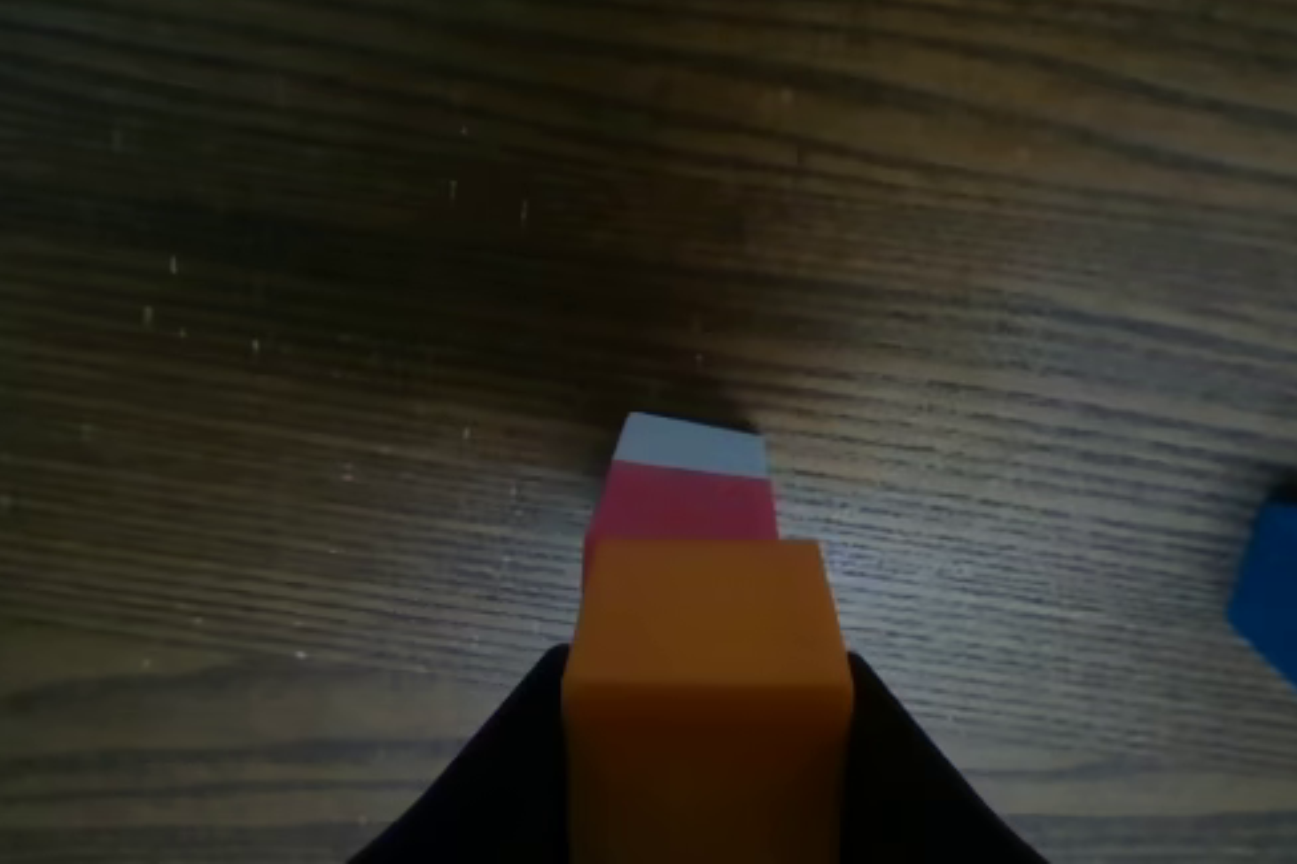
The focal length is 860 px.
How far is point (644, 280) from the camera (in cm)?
15.5
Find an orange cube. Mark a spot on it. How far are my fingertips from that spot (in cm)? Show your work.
Where the fingertips would meet: at (695, 706), depth ≈ 9.6 cm
Orange cube: at (708, 687), depth ≈ 7.9 cm
Forward = object depth - fingertip depth = 7.9 - 9.6 = -1.7 cm
Right of the fingertips ≈ 0.1 cm
Down from the fingertips ≈ -0.8 cm
Total distance = √(forward² + right² + down²) = √((-1.7)² + 0.1² + (-0.8)²) = 1.9 cm
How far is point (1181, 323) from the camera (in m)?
0.154
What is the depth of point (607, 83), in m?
0.146
